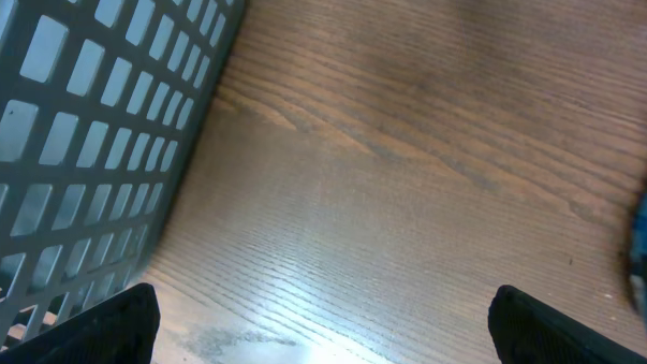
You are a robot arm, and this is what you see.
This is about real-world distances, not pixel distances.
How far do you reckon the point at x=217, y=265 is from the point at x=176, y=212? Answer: approximately 2.6 in
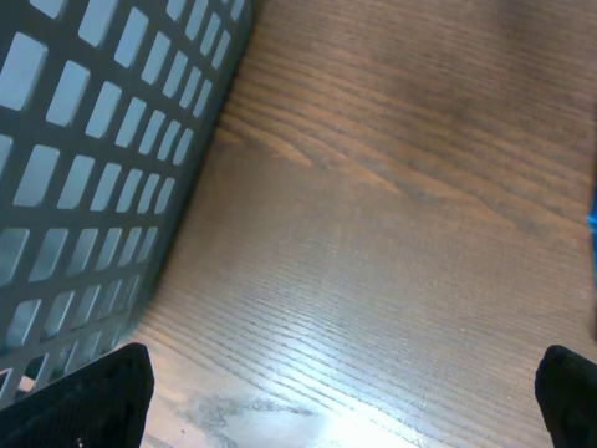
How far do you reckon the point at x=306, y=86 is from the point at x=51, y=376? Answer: approximately 10.3 in
